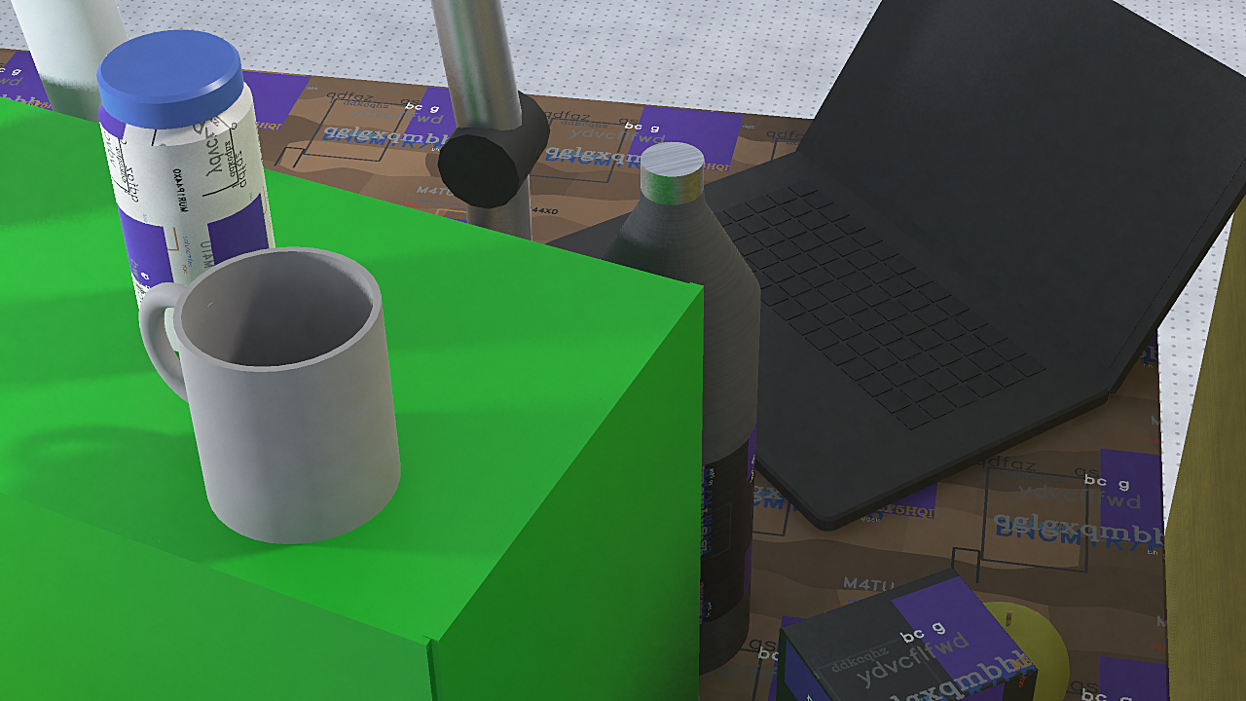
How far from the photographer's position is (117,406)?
2.715 feet

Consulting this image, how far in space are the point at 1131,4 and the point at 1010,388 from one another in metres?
1.859

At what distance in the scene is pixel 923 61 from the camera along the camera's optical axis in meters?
1.409

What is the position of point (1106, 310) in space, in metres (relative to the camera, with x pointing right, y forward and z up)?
(0.311, 1.267, 0.026)

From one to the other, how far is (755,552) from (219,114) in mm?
493

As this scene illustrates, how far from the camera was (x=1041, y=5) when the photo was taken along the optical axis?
4.411 feet

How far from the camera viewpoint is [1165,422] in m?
2.207

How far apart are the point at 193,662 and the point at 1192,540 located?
3.251ft

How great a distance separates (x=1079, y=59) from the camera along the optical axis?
51.76 inches

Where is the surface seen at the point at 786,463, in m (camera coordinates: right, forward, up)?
(0.100, 1.205, -0.069)

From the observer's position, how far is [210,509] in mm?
777

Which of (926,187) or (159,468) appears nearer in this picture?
(159,468)

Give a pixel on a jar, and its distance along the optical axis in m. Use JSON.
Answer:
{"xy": [182, 157], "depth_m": 0.784}

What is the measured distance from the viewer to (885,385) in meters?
1.261

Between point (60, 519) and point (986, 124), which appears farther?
point (986, 124)

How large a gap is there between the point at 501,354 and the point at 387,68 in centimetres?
205.4

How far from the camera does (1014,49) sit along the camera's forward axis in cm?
135.4

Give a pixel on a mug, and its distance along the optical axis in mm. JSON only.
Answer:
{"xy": [288, 420], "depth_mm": 722}

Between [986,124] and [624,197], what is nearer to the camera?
[986,124]
